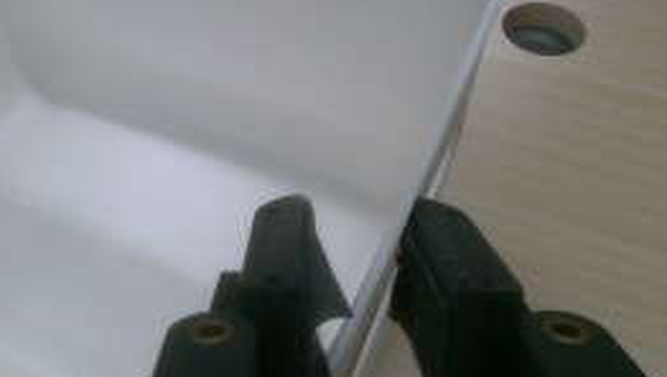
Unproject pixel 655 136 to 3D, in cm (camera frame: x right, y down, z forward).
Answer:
(16.8, -2.7, 29.7)

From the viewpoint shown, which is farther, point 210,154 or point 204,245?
point 210,154

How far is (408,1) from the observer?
0.655ft

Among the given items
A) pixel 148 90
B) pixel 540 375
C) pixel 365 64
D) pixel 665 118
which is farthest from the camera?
pixel 665 118

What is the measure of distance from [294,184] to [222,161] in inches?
1.54

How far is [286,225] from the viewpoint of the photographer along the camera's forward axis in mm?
90

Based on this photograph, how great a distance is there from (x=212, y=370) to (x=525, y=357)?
3.7cm

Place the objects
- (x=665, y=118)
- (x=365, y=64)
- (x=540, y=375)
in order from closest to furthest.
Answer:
(x=540, y=375) < (x=365, y=64) < (x=665, y=118)

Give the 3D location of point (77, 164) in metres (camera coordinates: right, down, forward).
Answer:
(-0.129, -0.012, 0.273)

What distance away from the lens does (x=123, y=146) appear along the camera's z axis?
27.8 cm

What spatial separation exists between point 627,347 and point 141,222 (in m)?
0.220

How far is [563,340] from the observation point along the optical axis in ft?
0.225

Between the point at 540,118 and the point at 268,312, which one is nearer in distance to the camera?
the point at 268,312

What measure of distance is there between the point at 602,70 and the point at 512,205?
0.111 m

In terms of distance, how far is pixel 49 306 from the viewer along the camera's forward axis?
23.3 cm

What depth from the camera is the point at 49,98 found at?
0.948 feet

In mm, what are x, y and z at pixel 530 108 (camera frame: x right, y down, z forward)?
(107, -44, 309)

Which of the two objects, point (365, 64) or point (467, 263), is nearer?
point (467, 263)

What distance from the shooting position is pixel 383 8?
0.208 meters

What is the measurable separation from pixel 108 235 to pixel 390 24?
0.157 metres

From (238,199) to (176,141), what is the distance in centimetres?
4.7

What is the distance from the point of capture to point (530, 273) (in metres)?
0.254

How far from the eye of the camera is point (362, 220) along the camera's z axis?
0.257 meters
